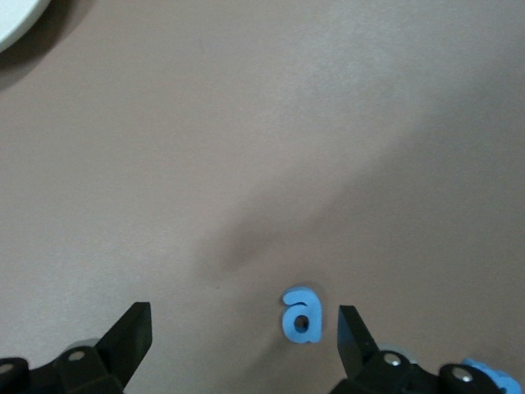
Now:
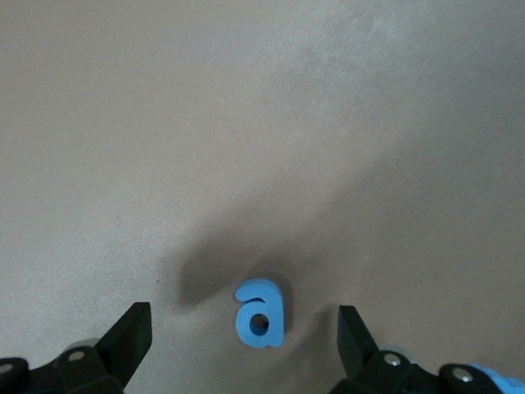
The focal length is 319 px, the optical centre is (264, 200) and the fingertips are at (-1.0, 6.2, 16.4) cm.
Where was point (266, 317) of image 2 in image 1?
[307, 318]
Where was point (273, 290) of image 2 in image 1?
[313, 295]
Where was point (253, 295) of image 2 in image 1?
[297, 299]
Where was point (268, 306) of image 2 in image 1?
[309, 309]
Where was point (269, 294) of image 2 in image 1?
[310, 299]
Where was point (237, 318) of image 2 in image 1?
[283, 319]
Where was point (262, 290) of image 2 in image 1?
[304, 296]
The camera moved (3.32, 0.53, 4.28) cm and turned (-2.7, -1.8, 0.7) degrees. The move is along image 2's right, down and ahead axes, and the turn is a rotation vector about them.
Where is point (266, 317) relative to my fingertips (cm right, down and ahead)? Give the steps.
In image 1: (307, 318)
Lens distortion: small
With the camera's turn undone = (307, 318) rotated by (2.7, 1.8, -0.7) degrees = (318, 301)
Shift in x = 318 − 266 = 52 px
Pixels from centre = 318 − 264 = 54 px
Depth = (focal length × move right − pixels from centre × move ahead) / shift = (319 × 3.32 − 54 × 4.28) / 52 = (1059.08 − 231.12) / 52 = 827.96 / 52 = 15.9 cm
Right of the camera = (x − centre x) × depth / focal length = (266 − 264) × 15.9 / 319 = 0.1 cm
Down from the camera = (y − centre y) × depth / focal length = (317 − 200) × 15.9 / 319 = 5.8 cm
Offset = (right, down, depth) − fingertips = (0.1, 5.8, 15.9) − (-1.0, 6.2, 16.4) = (1.1, -0.4, -0.5) cm
Between the fingers? yes
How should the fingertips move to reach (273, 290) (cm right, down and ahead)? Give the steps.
In image 1: (313, 295)
Lens distortion: small
With the camera's turn undone = (313, 295) rotated by (2.7, 1.8, -0.7) degrees = (324, 279)
Shift in x = 324 − 273 = 51 px
Pixels from centre = 324 − 264 = 60 px
Depth = (focal length × move right − pixels from centre × move ahead) / shift = (319 × 3.32 − 60 × 4.28) / 51 = (1059.08 − 256.8) / 51 = 802.28 / 51 = 15.7 cm
Right of the camera = (x − centre x) × depth / focal length = (273 − 264) × 15.7 / 319 = 0.4 cm
Down from the camera = (y − centre y) × depth / focal length = (290 − 200) × 15.7 / 319 = 4.4 cm
Offset = (right, down, depth) − fingertips = (0.4, 4.4, 15.7) − (-1.0, 6.2, 16.4) = (1.4, -1.8, -0.7) cm
Between the fingers? no
